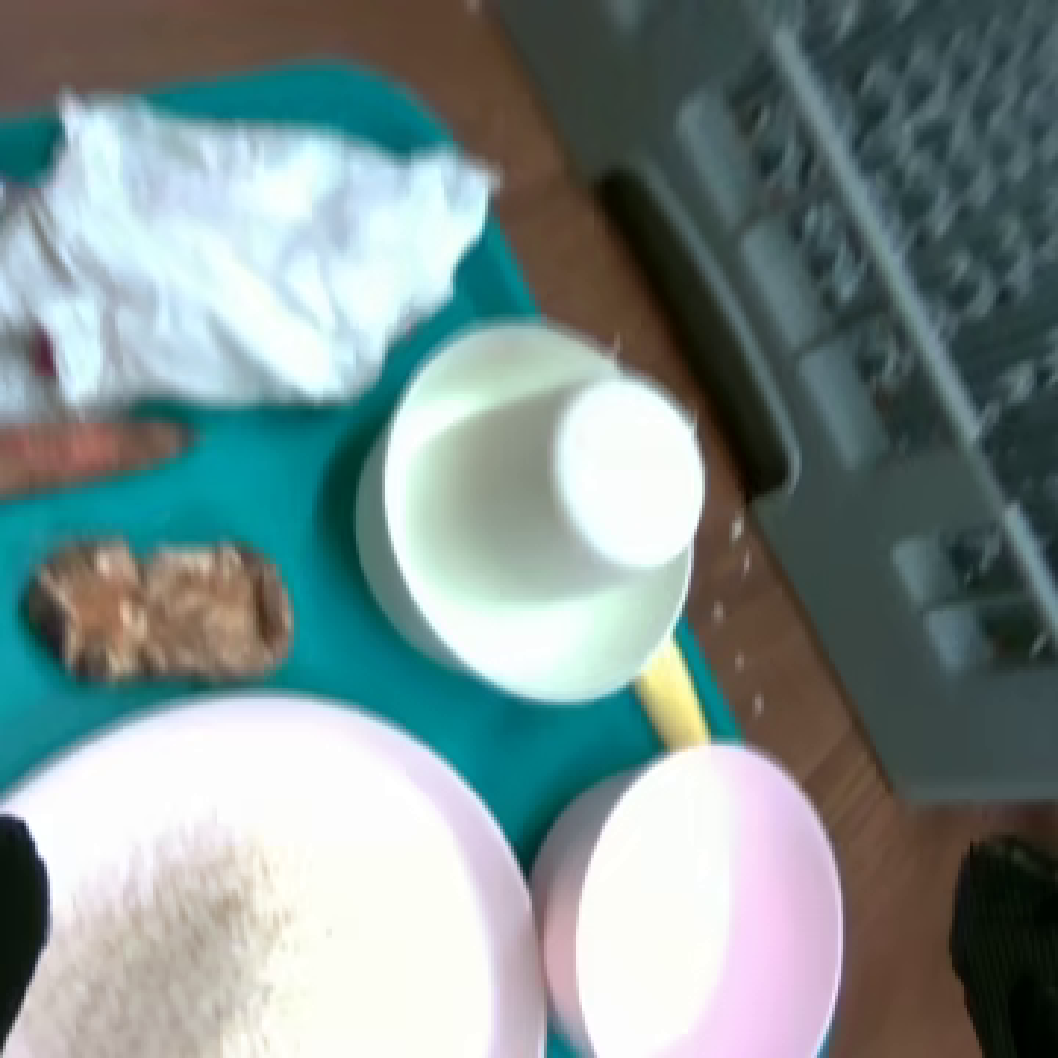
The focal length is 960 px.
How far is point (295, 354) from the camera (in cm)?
27.1
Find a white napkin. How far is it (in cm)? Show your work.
Location: (216, 265)
Edge pixels: (95, 99), (113, 407)
Size in the image = √((113 − 95)² + (407 − 99)²) = 309 px
True size ≈ 8.5 cm
Depth = focal length × true size / size in the image = 960 × 8.5 / 309 = 26.4 cm
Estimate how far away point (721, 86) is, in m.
0.35
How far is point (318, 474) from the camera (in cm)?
31.0
